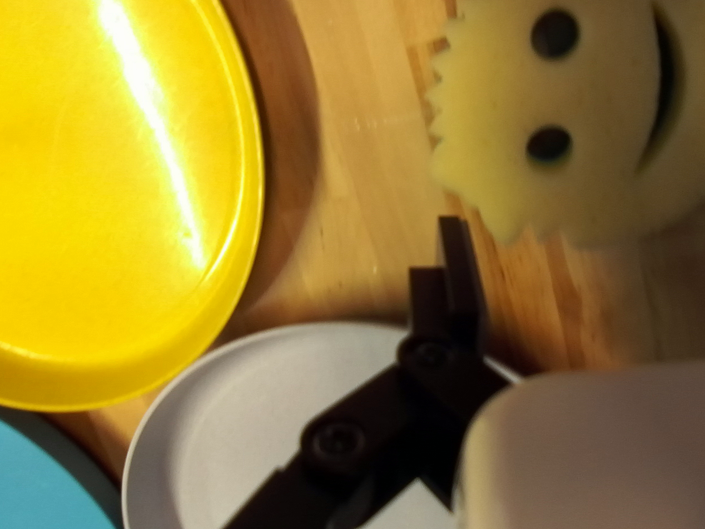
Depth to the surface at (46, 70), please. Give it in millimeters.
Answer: 254 millimeters
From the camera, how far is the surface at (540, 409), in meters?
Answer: 0.073 meters
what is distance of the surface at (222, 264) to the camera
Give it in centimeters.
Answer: 26.6 centimeters
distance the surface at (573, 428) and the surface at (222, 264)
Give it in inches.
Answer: 8.4 inches
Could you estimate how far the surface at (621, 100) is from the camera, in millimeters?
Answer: 174 millimeters
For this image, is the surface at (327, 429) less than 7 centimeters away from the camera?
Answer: no
